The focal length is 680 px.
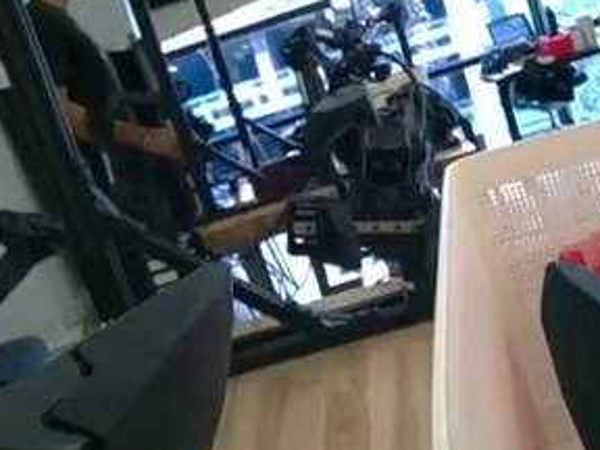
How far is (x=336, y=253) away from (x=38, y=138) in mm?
367

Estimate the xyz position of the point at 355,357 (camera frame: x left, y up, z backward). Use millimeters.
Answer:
(-61, -142, -741)

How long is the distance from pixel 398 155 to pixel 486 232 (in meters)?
0.17

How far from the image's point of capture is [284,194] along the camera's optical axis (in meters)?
1.87

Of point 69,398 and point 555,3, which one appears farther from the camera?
point 555,3

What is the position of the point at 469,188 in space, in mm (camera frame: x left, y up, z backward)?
(-115, 25, -451)

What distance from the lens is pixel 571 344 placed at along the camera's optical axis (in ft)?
0.31

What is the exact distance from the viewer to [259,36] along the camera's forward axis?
3.64 metres

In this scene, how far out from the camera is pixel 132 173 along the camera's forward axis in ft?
6.45

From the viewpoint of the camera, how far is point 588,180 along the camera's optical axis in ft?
1.44

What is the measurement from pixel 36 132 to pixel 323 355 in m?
0.40

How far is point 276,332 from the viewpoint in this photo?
83.2cm

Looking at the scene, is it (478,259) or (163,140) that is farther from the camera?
(163,140)

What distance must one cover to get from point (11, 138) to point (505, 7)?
2.65 meters

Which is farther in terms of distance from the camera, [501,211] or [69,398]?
[501,211]

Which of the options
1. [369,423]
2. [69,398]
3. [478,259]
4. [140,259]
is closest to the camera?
[69,398]

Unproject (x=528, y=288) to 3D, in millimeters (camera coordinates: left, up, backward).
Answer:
(-155, -43, -454)

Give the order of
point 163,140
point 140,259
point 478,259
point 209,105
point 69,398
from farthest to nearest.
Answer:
point 209,105
point 163,140
point 140,259
point 478,259
point 69,398

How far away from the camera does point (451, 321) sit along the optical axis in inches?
8.45

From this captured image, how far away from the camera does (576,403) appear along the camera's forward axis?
0.311ft

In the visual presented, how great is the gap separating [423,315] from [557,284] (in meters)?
0.69

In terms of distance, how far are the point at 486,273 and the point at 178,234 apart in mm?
1543

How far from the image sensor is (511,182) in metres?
0.45
